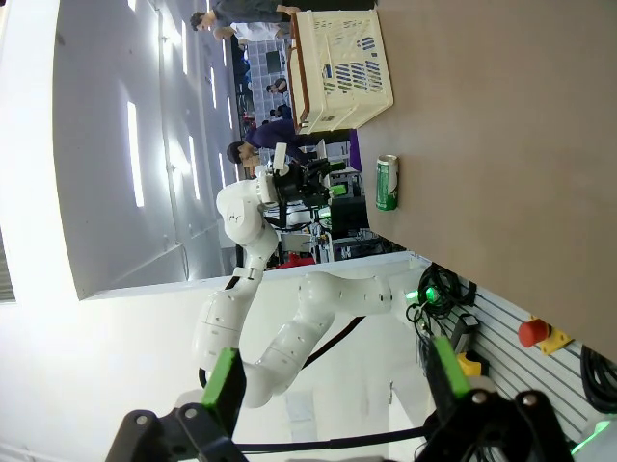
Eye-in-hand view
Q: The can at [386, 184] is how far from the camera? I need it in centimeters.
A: Close to 75.4 cm.
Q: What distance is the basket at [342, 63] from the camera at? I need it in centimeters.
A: That's 65.7 cm.
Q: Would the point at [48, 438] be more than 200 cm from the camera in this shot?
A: no
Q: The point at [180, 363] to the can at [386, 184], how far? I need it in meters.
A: My estimate is 0.900 m.
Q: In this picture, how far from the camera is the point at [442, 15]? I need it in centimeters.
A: The point at [442, 15] sits about 45.5 cm away.
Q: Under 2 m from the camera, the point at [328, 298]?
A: yes
